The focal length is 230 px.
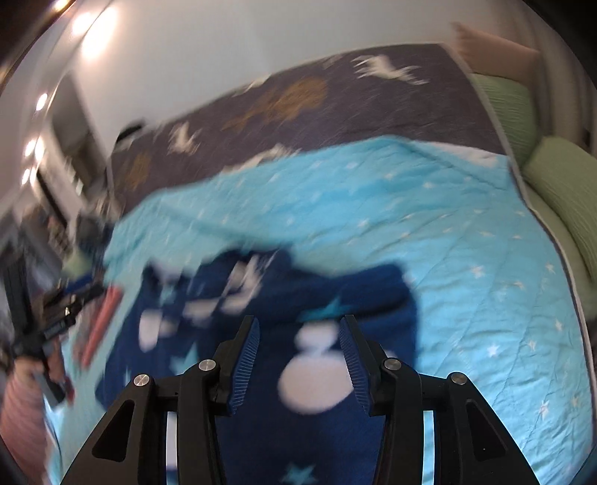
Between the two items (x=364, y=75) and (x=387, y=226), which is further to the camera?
(x=364, y=75)

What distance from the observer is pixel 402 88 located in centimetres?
50.9

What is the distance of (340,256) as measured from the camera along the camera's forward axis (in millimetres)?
372

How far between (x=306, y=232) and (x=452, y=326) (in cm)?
34.2

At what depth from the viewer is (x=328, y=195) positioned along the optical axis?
0.527 metres

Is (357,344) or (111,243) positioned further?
(111,243)

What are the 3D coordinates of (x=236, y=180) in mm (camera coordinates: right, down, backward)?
(-191, -248, -637)

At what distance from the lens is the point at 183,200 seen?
719mm

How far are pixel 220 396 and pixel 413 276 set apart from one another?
29.7 cm

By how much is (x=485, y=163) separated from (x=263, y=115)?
2.397ft

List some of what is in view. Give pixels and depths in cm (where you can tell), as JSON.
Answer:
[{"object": "light blue quilt", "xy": [466, 261], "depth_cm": 28.8}, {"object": "dark blue garment", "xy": [269, 306]}]

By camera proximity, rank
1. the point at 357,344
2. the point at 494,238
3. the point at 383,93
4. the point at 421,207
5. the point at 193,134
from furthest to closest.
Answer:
1. the point at 193,134
2. the point at 383,93
3. the point at 421,207
4. the point at 494,238
5. the point at 357,344

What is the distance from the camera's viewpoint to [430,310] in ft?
0.822

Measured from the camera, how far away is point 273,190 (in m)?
0.570

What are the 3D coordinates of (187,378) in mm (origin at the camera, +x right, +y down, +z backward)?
(-38, 39, -64)

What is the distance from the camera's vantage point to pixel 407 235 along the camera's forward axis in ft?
1.224

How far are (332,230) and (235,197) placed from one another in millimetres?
309

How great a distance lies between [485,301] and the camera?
0.235 meters
